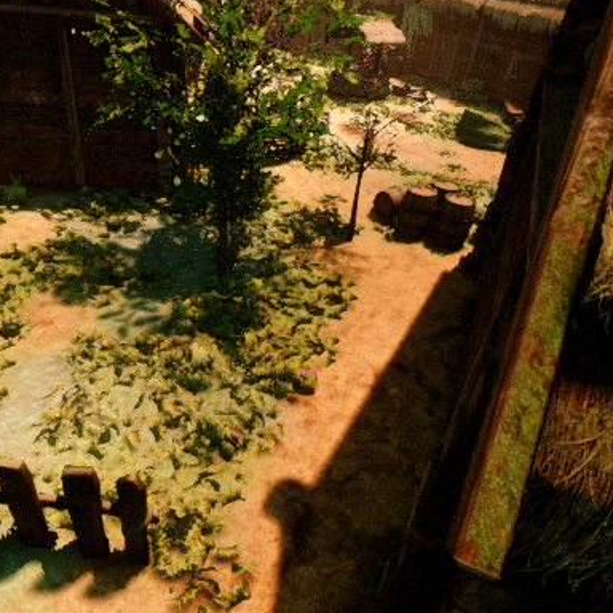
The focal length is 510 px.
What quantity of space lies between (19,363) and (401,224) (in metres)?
7.99

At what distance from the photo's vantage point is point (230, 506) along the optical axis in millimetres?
5610

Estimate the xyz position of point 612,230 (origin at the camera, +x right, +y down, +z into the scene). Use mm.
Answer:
(1246, -315, 2227)

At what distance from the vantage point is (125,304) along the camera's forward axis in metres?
8.41

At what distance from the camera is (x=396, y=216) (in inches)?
461

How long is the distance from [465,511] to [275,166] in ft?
42.1

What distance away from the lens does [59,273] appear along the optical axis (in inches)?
339

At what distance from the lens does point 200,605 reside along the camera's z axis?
4742 millimetres

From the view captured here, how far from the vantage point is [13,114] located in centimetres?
1033

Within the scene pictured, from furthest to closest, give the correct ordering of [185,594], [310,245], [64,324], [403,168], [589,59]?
[403,168], [310,245], [64,324], [185,594], [589,59]

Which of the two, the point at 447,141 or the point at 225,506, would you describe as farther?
the point at 447,141

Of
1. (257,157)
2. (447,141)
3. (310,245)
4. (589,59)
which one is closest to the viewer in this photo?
(589,59)

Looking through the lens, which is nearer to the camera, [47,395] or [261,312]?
[47,395]

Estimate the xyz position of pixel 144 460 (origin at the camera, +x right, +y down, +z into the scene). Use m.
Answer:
(-1.94, 1.82, 5.91)

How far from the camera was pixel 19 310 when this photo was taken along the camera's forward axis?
26.1ft

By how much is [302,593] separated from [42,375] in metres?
4.38

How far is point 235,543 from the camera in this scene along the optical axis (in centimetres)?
529

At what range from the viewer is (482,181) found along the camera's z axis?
14.9m

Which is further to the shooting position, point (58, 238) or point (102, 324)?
point (58, 238)

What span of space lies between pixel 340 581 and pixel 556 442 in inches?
148

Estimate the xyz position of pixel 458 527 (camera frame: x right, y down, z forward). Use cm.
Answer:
(58, 85, 205)

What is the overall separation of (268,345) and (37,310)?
385 centimetres

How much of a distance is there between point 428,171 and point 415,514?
1304cm
